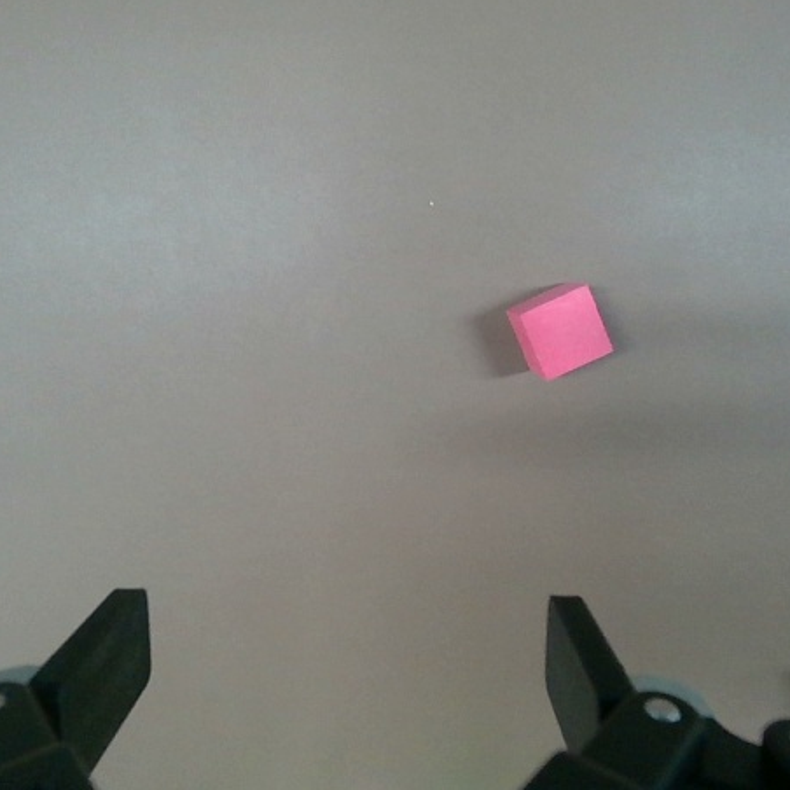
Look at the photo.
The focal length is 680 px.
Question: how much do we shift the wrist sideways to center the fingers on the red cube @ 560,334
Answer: 145 millimeters to the right

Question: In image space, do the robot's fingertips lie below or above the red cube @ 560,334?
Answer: Below

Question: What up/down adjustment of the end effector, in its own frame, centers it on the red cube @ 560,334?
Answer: 63 millimeters up

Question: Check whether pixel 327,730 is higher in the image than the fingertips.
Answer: No

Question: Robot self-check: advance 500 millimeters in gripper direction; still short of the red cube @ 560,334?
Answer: No

